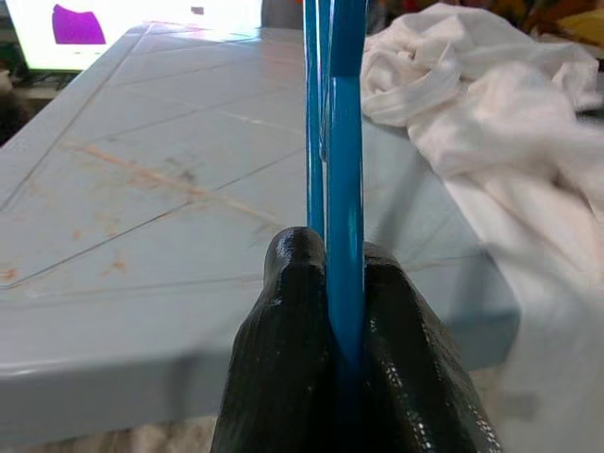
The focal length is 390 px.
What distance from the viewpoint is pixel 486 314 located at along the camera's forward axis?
173 mm

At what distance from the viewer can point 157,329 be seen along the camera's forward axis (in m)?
0.148

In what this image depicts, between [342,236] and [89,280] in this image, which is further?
[89,280]

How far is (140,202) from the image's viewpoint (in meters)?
0.215

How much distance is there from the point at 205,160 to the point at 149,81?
0.202 m

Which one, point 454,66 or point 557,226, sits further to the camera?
point 454,66

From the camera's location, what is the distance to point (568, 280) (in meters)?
0.189

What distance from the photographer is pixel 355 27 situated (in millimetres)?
63

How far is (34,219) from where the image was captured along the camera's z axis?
7.70 inches

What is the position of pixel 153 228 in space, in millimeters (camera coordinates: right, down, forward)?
(-78, 1, 197)

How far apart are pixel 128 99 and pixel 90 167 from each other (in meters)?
0.137

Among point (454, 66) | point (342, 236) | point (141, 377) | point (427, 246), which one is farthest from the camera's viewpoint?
point (454, 66)

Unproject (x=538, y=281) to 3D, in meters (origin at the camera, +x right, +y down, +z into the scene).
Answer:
(0.115, 0.027, 0.189)

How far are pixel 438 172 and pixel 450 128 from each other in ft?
0.150

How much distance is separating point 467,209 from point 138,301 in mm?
192

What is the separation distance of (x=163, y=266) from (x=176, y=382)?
5.2cm

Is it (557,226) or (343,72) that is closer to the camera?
(343,72)

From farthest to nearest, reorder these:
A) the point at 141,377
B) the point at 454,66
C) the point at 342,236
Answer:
the point at 454,66 → the point at 141,377 → the point at 342,236

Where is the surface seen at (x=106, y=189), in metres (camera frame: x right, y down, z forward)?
(-0.116, -0.022, 0.223)

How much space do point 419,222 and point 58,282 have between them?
0.606ft

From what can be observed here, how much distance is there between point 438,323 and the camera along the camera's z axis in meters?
0.064

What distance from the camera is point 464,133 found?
279 mm

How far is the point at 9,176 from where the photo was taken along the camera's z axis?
0.747 feet
